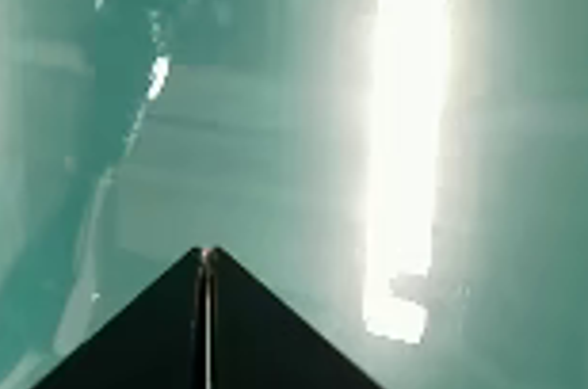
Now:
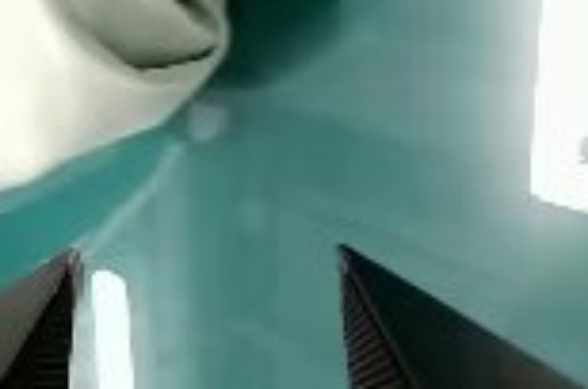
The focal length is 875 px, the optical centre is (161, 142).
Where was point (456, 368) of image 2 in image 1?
on the gripper
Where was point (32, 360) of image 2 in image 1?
on the gripper
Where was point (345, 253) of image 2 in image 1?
on the gripper
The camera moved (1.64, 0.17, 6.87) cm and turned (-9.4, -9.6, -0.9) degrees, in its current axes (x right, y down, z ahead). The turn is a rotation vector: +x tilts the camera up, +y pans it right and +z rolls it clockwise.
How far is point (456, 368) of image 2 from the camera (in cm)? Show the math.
Match in image 1: it moves with the camera, so can't triangulate
Estimated depth ≈ 11.4 cm
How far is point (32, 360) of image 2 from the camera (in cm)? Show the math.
Match in image 1: it moves with the camera, so can't triangulate
Estimated depth ≈ 13.6 cm
